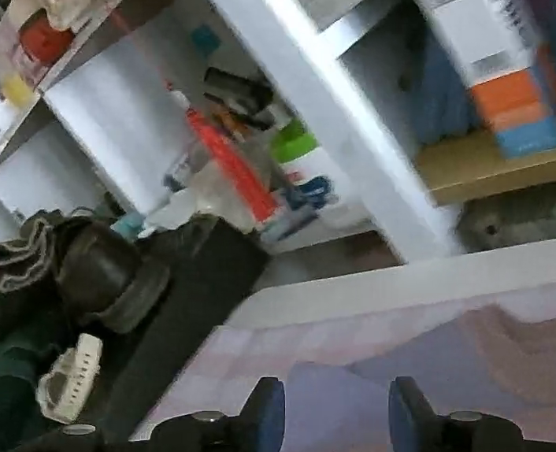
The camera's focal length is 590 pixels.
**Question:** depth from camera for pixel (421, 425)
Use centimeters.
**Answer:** 9.2 centimeters

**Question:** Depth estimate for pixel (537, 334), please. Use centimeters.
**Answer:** 22.3 centimeters

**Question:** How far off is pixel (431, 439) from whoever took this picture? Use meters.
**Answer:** 0.089 meters

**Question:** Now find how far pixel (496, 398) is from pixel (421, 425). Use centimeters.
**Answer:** 13.3 centimeters

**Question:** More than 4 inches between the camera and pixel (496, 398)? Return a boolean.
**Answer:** True

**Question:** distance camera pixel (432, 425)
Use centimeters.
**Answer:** 9.2 centimeters

